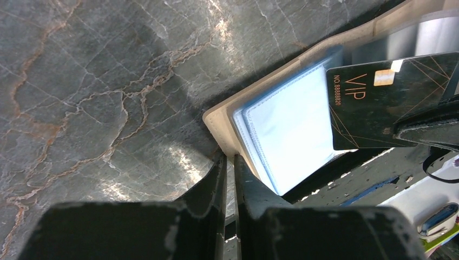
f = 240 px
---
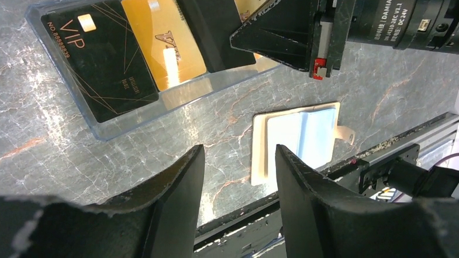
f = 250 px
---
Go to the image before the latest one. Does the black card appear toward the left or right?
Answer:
Right
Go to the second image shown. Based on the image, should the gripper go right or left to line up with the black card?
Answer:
Left
